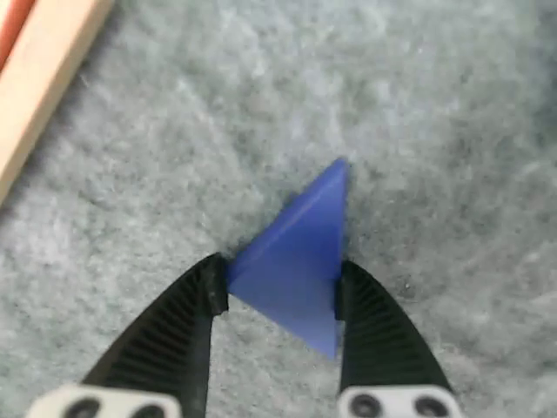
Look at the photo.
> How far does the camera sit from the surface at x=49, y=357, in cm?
13.9 cm.
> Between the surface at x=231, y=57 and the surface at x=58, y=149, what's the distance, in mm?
53 mm.
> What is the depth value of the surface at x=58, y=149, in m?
0.105 m.
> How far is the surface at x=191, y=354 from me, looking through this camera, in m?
0.088 m.
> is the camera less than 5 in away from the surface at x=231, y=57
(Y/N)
Y.
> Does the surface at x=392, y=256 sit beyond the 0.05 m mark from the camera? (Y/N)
Y.
